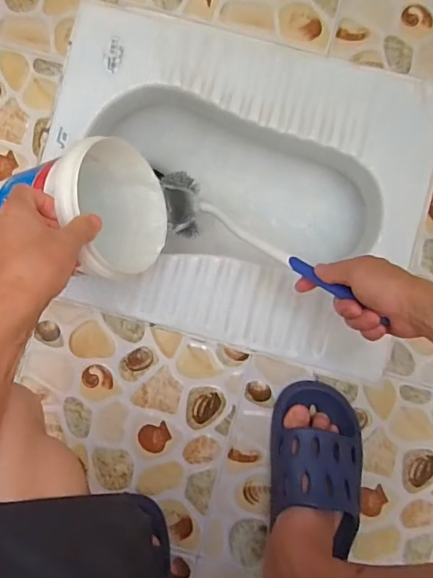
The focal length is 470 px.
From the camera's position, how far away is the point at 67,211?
1.425ft

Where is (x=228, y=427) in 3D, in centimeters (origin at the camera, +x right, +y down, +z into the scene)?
(1.5, 18.5, 64.3)

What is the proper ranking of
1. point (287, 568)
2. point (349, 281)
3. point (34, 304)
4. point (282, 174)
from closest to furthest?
point (34, 304) < point (349, 281) < point (287, 568) < point (282, 174)

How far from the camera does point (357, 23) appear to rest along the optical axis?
635mm

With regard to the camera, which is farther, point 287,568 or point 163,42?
point 163,42

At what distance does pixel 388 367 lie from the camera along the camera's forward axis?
2.125ft

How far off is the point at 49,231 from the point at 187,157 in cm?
41.8

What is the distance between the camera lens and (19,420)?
368 millimetres

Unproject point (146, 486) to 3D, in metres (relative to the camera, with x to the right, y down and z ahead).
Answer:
(-0.094, 0.263, 0.641)

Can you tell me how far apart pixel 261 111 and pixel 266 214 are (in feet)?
0.568

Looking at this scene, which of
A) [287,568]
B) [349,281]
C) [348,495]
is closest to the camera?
[349,281]

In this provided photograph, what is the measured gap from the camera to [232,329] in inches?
25.42

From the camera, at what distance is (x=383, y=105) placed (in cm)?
64.2

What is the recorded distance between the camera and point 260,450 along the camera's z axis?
2.102 ft

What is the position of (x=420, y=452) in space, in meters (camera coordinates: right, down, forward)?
(0.268, 0.214, 0.650)

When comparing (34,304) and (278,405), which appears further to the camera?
(278,405)

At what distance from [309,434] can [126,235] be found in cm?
33.2

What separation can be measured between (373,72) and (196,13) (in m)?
0.261

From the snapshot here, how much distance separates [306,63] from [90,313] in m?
0.459

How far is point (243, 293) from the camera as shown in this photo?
64.5 cm

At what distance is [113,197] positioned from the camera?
1.767ft

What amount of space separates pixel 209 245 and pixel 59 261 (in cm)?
42.3
